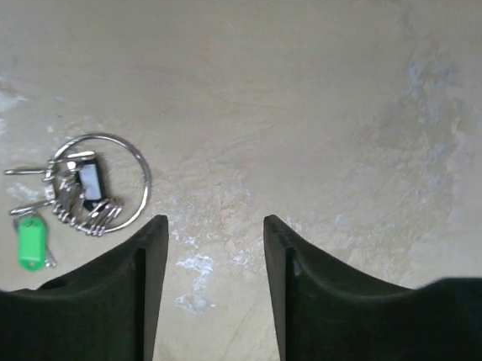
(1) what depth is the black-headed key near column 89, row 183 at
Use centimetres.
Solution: 27.4 centimetres
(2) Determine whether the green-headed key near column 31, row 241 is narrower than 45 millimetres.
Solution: yes
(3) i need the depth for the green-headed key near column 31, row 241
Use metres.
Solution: 0.277 metres
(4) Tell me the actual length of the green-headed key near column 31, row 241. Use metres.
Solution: 0.050 metres
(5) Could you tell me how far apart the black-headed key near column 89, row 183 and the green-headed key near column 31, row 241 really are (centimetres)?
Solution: 7.1 centimetres
